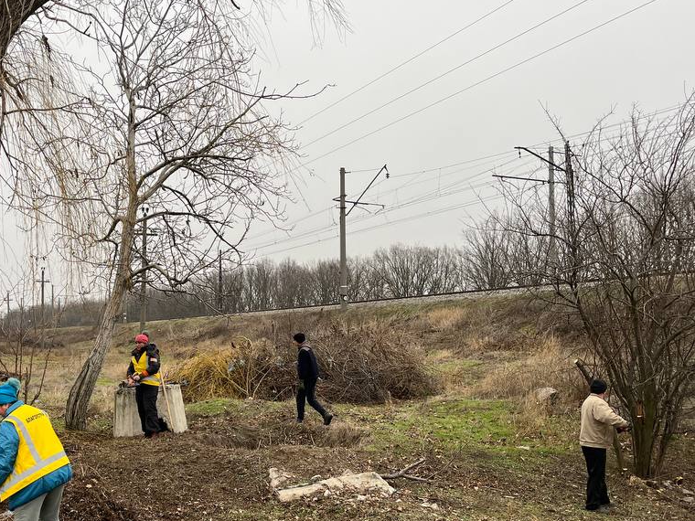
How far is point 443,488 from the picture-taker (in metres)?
8.27

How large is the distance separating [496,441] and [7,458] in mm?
8212

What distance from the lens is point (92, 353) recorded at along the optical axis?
11.7 m

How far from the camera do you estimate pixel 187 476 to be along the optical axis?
314 inches

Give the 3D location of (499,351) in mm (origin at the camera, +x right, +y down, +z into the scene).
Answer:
(4486, 2752, 22020)

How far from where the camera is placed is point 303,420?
12.3m

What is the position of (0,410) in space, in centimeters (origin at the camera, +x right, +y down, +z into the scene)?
(-671, 290, 1325)

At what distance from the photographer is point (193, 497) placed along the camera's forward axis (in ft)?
24.1

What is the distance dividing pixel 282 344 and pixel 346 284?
13222 mm

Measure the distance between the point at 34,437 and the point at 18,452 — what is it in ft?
0.47

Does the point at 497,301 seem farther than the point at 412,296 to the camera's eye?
No

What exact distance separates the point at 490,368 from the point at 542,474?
33.2 ft

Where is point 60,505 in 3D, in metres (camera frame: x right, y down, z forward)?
(-2.39, 2.04, 5.71)

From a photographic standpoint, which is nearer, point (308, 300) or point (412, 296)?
point (412, 296)

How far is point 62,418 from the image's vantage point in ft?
43.7

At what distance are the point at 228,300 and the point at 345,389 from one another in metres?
4.58

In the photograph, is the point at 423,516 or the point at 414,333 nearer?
the point at 423,516

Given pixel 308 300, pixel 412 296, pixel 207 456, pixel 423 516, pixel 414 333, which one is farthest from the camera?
pixel 308 300

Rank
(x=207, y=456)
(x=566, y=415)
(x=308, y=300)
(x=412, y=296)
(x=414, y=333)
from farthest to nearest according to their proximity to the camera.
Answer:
(x=308, y=300) → (x=412, y=296) → (x=414, y=333) → (x=566, y=415) → (x=207, y=456)

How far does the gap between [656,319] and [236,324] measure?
77.6 ft

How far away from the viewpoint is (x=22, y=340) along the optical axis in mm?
9728

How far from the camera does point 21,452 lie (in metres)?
4.62

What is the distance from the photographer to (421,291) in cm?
5576
